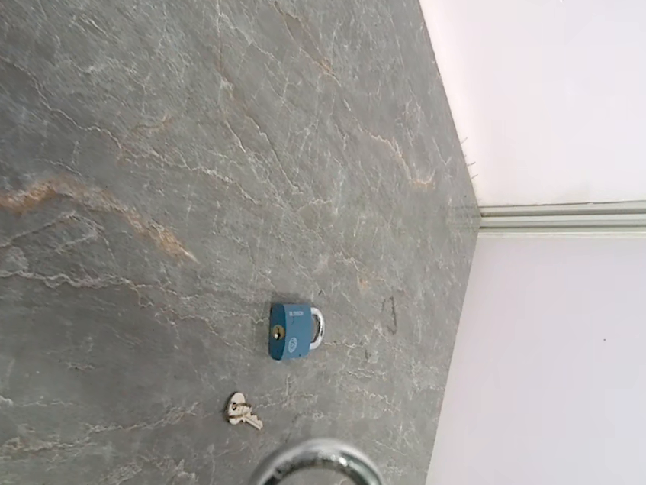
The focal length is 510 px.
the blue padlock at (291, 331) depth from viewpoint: 36.2 centimetres
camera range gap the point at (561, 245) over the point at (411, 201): 22.6 centimetres
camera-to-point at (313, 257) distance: 41.6 centimetres
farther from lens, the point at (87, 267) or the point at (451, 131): The point at (451, 131)
